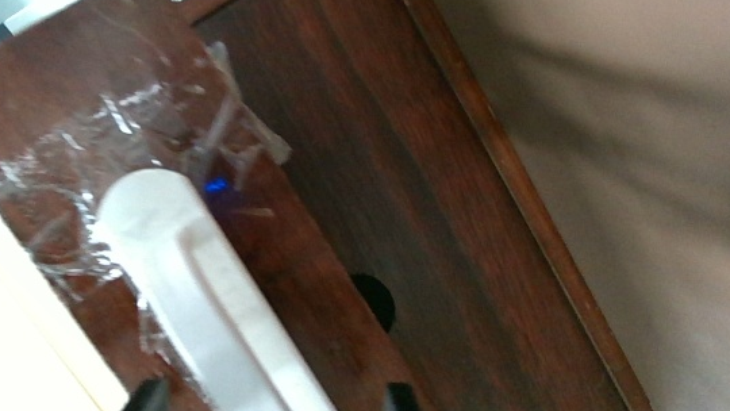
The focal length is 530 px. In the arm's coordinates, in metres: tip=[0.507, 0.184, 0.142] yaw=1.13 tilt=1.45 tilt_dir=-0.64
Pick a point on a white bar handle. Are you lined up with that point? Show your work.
White bar handle: pixel (230, 319)
Where the gripper would land, going straight down: (273, 370)
Gap right in the image: about -0.021 m
Gap up in the image: about 0.007 m
Image right, in the arm's axes = (cos(yaw), sin(yaw)) = (cos(1.13), sin(1.13)) = (0.427, 0.904)
Image up, in the arm's axes = (-sin(yaw), cos(yaw)) = (-0.904, 0.427)
Move = gap right * image right + gap up * image up = -0.021 * (0.427, 0.904) + 0.007 * (-0.904, 0.427) = (-0.015, -0.016) m
Goal = tip + move = (0.507, 0.184) + (-0.015, -0.016) = (0.492, 0.168) m
Distance to move = sqrt((-0.015)^2 + (-0.016)^2) = 0.022 m
Lined up (within 0.02 m)? 0.022 >= 0.02, so no
